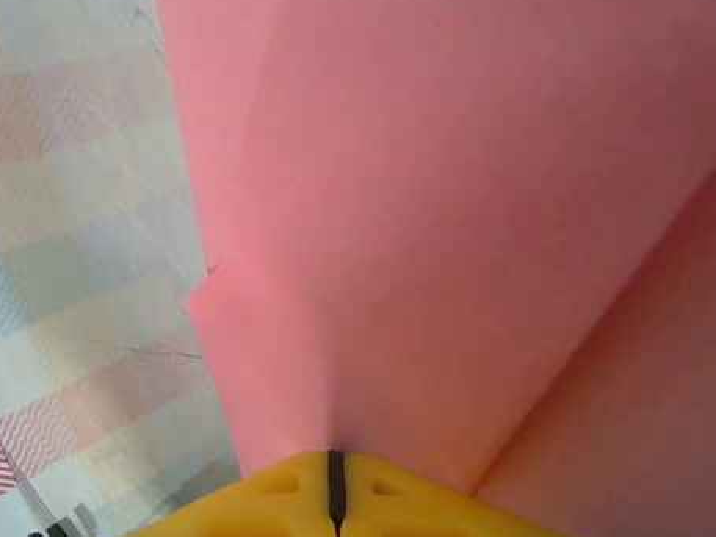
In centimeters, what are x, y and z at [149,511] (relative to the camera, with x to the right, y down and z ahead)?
(-7.4, 8.7, 21.7)

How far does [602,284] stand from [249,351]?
66 mm

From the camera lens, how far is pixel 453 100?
5.3 centimetres

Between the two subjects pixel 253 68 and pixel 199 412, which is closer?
pixel 253 68

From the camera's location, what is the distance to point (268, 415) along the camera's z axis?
108mm

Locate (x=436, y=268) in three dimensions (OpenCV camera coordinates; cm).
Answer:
(0.8, 0.0, 6.4)

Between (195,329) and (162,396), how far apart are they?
4.2 centimetres

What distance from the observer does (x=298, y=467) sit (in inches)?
3.30

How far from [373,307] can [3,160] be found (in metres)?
0.153

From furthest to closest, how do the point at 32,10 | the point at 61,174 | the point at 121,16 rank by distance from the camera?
the point at 61,174 > the point at 32,10 > the point at 121,16

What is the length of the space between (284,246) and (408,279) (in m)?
0.022

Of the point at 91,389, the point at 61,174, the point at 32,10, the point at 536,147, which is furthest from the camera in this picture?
the point at 91,389

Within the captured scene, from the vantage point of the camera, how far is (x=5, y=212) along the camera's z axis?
201 millimetres

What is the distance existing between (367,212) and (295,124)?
1.4cm

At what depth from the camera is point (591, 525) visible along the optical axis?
0.063 m

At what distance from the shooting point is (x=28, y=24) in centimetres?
12.0

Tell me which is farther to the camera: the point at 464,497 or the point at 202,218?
the point at 202,218

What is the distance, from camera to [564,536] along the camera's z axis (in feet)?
0.218

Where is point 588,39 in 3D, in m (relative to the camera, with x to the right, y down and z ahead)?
(0.016, -0.016, 0.044)

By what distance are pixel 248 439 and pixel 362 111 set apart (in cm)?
7.9

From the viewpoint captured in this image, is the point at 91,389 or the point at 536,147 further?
the point at 91,389

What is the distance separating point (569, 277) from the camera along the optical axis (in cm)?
5.3

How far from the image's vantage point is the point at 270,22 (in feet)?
0.218
